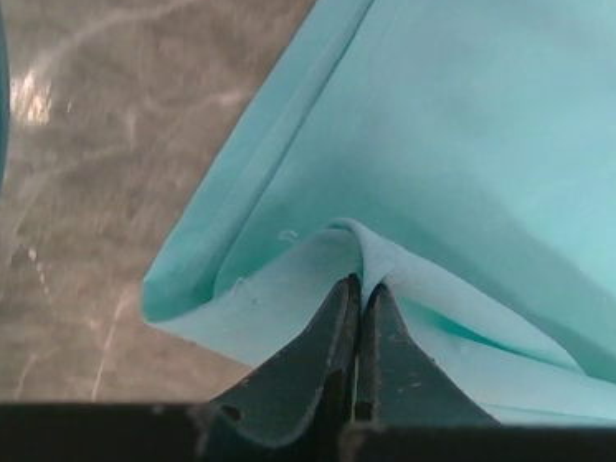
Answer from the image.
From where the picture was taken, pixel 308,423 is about 7.3 cm away.
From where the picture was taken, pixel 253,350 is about 23.6 cm away.
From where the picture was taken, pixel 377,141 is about 21.2 cm away.
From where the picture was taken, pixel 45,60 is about 18.2 cm away.
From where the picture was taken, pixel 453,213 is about 23.1 cm away.
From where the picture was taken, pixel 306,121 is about 20.4 cm away.
